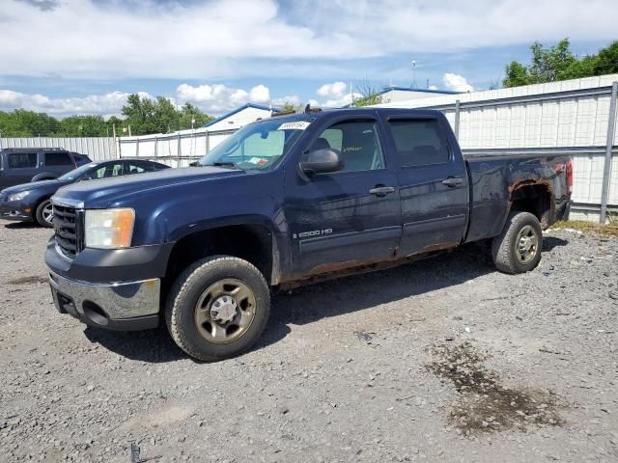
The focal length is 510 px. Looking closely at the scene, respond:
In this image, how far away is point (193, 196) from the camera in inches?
145

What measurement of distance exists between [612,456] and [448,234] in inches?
108

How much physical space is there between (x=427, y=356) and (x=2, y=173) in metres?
14.0

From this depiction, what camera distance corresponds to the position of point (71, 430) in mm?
3035

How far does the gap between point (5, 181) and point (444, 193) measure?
43.8 ft

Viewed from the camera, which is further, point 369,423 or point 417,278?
point 417,278

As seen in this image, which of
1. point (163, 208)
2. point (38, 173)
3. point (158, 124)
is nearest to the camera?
point (163, 208)

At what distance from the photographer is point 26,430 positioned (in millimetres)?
3039

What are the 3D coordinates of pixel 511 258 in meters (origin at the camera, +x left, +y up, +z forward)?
(-2.38, -0.32, 5.95)

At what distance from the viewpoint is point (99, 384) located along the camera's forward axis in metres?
3.62

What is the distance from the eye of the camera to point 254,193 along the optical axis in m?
3.91

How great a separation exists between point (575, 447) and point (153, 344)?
3.19 meters

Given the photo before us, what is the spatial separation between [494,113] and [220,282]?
8.27 meters

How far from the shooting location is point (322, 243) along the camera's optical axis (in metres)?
4.25

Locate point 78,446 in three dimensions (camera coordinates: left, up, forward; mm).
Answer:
(1310, -1222, 2881)

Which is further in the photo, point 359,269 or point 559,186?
point 559,186

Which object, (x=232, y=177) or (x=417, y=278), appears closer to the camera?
(x=232, y=177)

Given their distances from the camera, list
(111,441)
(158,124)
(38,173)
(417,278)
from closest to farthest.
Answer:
(111,441)
(417,278)
(38,173)
(158,124)

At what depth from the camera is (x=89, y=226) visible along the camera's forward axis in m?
3.59

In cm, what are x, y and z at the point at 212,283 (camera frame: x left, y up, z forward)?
(71, -38, 375)

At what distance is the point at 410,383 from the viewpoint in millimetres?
3549

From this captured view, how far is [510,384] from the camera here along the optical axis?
138 inches

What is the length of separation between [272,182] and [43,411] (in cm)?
223
